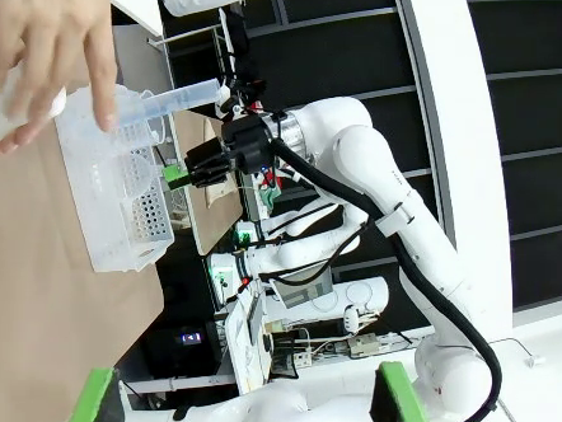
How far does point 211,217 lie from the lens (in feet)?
6.618

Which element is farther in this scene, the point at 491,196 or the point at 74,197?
the point at 491,196

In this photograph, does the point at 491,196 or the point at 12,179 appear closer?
the point at 12,179

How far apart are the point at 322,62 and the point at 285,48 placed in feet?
1.326

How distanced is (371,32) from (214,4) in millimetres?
2616

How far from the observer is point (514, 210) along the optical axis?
4402 millimetres

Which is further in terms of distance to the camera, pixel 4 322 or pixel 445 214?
pixel 445 214

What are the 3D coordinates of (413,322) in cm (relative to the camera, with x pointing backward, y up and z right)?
(-473.8, -117.8, 144.8)

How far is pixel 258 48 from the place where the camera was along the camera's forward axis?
4.589m

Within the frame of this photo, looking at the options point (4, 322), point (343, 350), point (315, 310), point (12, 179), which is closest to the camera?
point (4, 322)

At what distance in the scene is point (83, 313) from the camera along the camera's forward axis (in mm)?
596

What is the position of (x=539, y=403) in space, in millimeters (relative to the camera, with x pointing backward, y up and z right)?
(-3174, -1540, 2186)

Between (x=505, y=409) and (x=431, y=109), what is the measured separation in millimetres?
2810

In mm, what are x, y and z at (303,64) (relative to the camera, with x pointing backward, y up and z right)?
(-4577, 1510, 240)

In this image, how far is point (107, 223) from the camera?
63.5 cm

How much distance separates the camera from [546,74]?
4.155 metres

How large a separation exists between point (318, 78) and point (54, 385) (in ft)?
14.581

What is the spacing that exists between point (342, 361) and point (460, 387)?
4085 mm

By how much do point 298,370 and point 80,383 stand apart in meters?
4.054

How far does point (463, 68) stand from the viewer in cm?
413.9

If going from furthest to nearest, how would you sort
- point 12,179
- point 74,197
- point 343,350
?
point 343,350
point 74,197
point 12,179

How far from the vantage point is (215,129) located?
2337 mm

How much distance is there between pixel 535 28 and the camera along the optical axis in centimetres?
408.4
